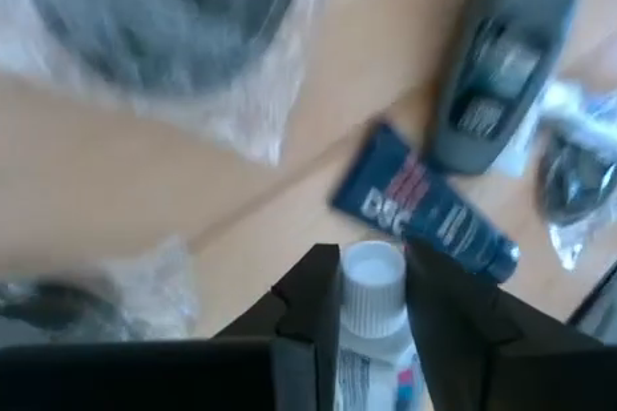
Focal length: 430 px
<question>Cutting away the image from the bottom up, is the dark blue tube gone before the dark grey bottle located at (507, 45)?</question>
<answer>yes</answer>
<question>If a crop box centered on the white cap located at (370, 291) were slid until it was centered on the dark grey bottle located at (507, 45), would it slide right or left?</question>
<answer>right</answer>
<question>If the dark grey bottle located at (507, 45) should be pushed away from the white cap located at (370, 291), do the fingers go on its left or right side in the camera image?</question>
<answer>left</answer>
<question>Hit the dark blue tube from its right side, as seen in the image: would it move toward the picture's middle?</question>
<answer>yes</answer>
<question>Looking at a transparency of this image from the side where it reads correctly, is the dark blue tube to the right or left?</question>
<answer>right</answer>
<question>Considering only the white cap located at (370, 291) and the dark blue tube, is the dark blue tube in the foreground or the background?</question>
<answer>the background</answer>
